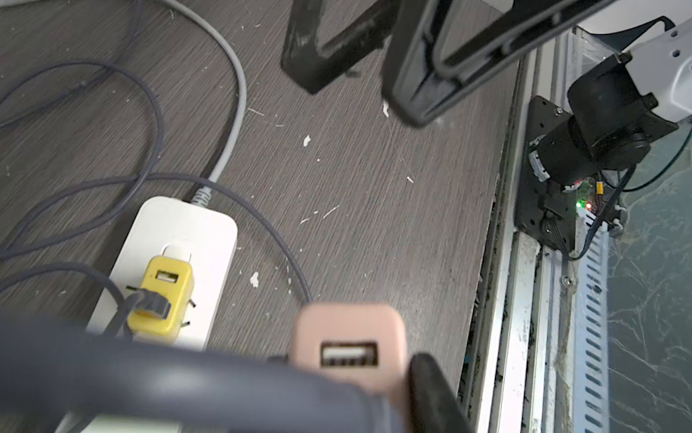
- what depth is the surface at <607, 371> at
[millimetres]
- Estimated at 429 millimetres.
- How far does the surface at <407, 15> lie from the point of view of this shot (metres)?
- Roughly 0.097 metres.
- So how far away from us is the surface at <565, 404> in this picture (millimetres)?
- It's 400 millimetres away.
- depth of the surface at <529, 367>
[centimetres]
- Somewhere near 40.8 centimetres.
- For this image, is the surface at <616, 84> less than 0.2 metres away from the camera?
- Nope
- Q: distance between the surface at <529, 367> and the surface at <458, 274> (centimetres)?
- The distance is about 9.8 centimetres.
